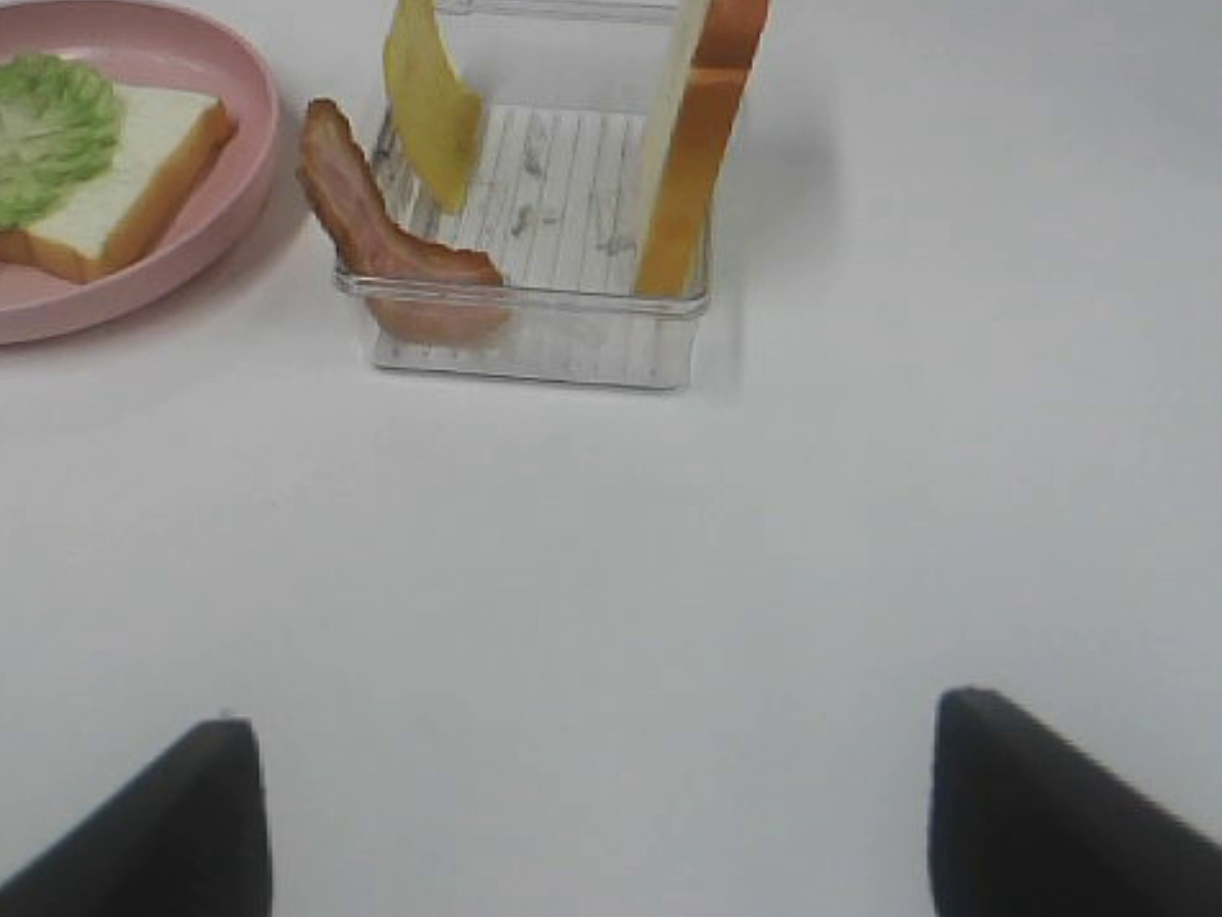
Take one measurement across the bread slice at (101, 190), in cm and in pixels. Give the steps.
Real size ≈ 11.1 cm
Edges: (10, 261), (219, 100)
Size in pixels = √((219 - 10)² + (261 - 100)²) = 264 px
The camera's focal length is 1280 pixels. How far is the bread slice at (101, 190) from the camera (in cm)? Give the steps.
Depth = focal length · real size / size in pixels = 1280 · 11.1 / 264 = 53.8 cm
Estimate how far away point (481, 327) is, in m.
0.456
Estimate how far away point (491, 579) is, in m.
0.418
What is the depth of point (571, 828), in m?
0.363
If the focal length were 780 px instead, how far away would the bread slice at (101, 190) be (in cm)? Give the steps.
Depth = focal length · real size / size in pixels = 780 · 11.1 / 264 = 32.8 cm
